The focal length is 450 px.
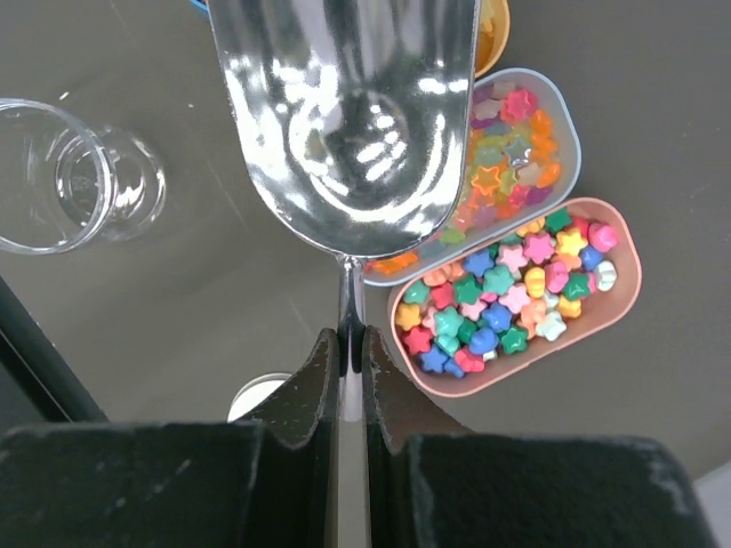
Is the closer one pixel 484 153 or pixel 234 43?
pixel 234 43

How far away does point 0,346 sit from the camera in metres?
0.351

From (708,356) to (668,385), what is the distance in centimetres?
4.3

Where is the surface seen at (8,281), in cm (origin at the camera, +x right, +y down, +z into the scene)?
(-27.5, 0.3, 34.1)

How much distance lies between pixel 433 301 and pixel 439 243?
47mm

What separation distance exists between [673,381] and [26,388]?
0.549 metres

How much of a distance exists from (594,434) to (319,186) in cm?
39.7

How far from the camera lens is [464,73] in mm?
97

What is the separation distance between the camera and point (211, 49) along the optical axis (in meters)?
0.322

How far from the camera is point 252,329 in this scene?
36.1 centimetres

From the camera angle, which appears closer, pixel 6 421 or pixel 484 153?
pixel 484 153

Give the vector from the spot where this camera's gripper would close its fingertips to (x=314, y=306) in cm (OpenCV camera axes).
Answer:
(-3.7, 0.3, 21.2)

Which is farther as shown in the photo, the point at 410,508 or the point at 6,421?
the point at 6,421

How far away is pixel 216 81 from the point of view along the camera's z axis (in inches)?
12.85

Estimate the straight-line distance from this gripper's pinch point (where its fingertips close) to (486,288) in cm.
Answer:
20.7

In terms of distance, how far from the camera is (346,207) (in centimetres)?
11.3

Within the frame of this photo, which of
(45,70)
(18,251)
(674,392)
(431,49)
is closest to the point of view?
(431,49)

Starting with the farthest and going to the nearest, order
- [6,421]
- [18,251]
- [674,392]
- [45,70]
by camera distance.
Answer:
[674,392]
[6,421]
[45,70]
[18,251]

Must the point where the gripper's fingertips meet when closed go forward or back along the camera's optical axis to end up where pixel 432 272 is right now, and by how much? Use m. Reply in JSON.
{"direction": "forward", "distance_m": 0.192}

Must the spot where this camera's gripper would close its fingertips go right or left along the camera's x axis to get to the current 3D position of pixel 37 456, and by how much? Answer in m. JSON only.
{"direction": "left", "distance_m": 0.020}

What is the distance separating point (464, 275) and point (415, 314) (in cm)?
4.8

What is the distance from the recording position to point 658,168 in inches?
14.24

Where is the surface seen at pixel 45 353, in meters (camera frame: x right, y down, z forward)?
(-0.258, 0.061, 0.356)

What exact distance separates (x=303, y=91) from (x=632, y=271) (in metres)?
0.323

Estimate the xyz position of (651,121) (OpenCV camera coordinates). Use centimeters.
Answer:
(22.9, -12.5, 35.5)

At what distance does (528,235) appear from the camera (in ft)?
1.104

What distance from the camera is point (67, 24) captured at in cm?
31.2
